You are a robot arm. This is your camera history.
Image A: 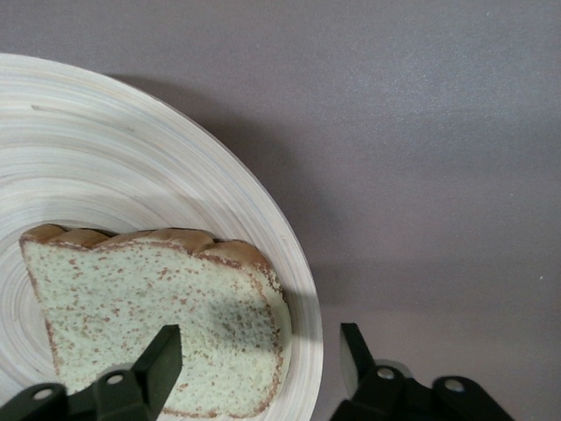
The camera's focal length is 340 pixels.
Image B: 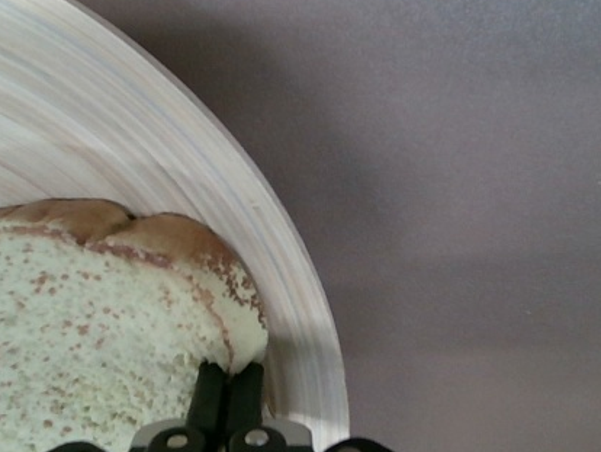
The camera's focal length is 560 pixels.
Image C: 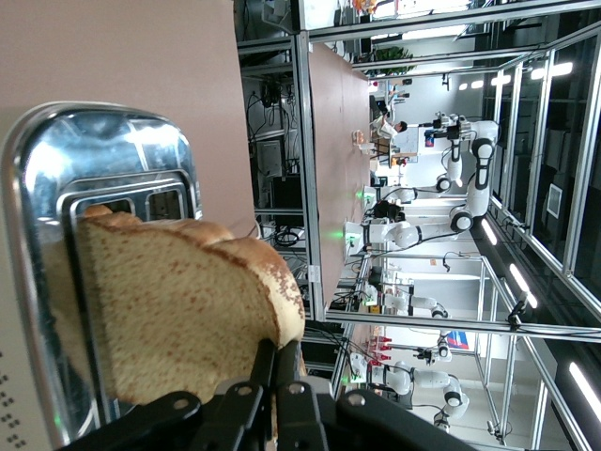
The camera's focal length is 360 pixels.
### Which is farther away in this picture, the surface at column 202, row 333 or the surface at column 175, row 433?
the surface at column 202, row 333

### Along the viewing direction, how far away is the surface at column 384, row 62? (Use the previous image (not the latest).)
17.1 cm

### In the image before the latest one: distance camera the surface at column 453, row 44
16.9 cm

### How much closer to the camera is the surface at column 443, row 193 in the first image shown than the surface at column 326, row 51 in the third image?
142.6 cm

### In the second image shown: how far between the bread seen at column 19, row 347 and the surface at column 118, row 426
3.6 cm

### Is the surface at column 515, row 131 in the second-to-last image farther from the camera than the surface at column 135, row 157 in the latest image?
no

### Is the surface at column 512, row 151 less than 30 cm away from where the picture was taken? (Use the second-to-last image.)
yes

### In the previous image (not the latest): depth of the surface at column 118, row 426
16.2 cm

